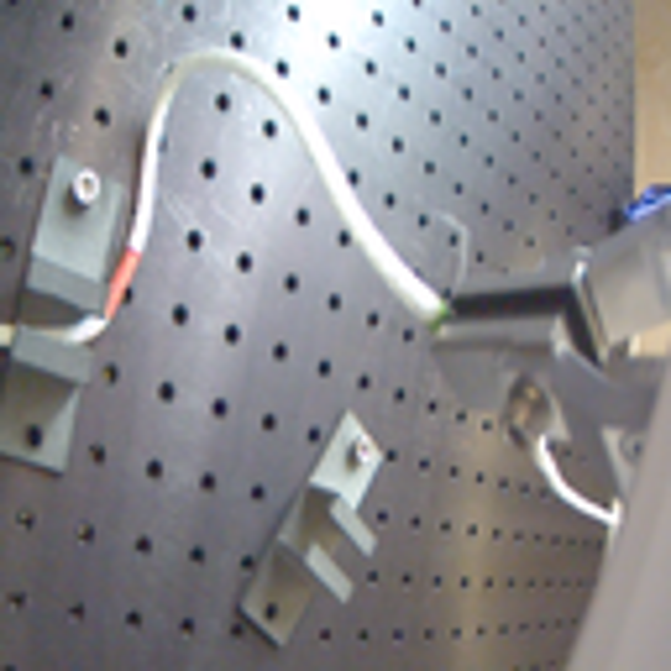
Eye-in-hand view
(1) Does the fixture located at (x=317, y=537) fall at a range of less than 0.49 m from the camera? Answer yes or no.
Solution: Yes
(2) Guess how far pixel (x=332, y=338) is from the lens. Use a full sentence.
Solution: Pixel (x=332, y=338) appears at a camera distance of 0.270 m.
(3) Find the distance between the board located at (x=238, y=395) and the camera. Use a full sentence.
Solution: Along the camera's viewing axis, the board located at (x=238, y=395) is 0.241 m out.
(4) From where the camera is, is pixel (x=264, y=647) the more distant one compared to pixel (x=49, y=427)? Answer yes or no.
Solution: Yes
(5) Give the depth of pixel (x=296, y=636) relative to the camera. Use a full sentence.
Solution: The distance from the camera to pixel (x=296, y=636) is 0.256 m.
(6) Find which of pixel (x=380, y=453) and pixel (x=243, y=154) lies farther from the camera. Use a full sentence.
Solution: Of the two, pixel (x=380, y=453) and pixel (x=243, y=154), the farther is pixel (x=380, y=453).
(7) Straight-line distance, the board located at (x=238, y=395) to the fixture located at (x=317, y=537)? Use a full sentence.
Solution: In the real scene, the board located at (x=238, y=395) and the fixture located at (x=317, y=537) are separated by 0.060 m, point to point.
